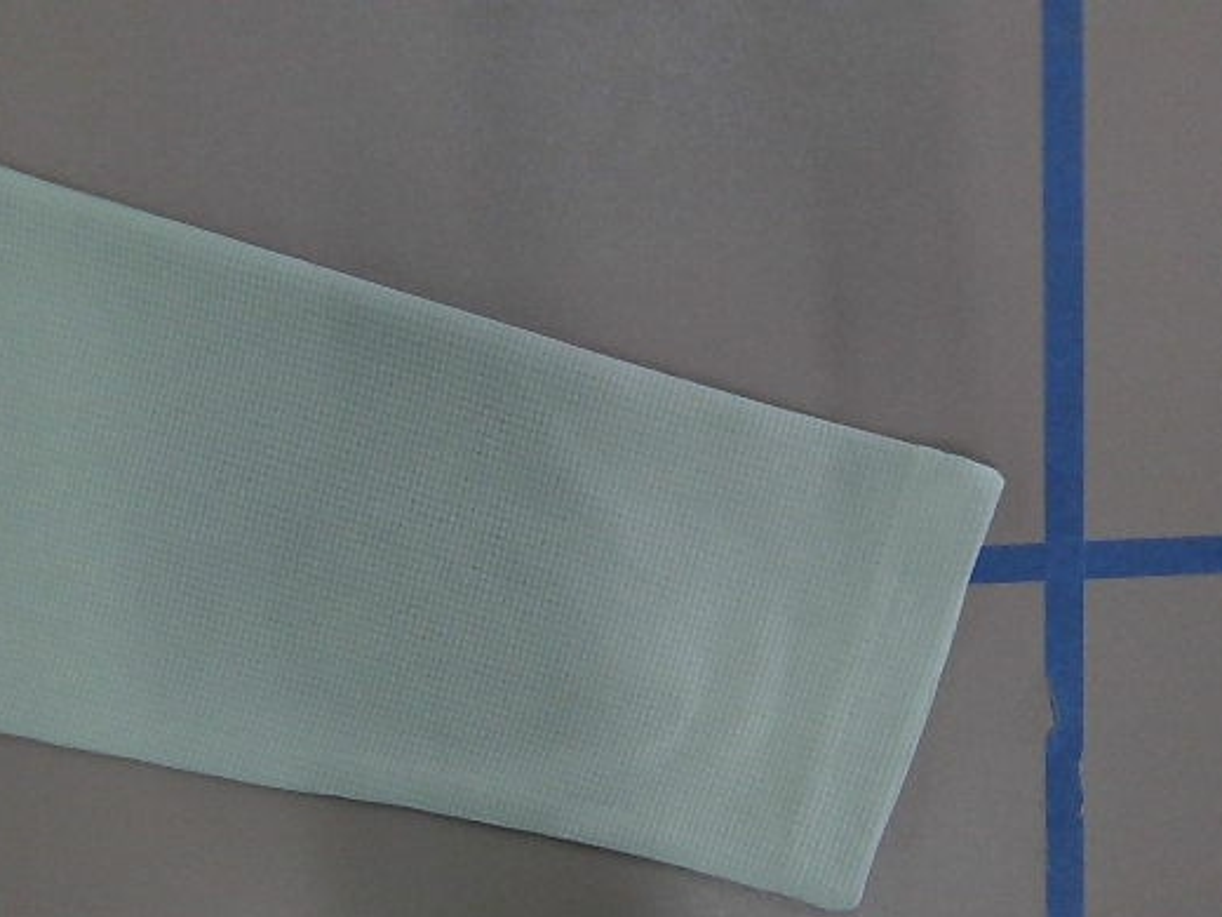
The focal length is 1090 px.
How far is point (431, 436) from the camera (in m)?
0.290
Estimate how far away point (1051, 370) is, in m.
0.279
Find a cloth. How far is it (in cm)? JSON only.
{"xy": [224, 506], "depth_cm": 29.4}
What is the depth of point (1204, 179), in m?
0.272
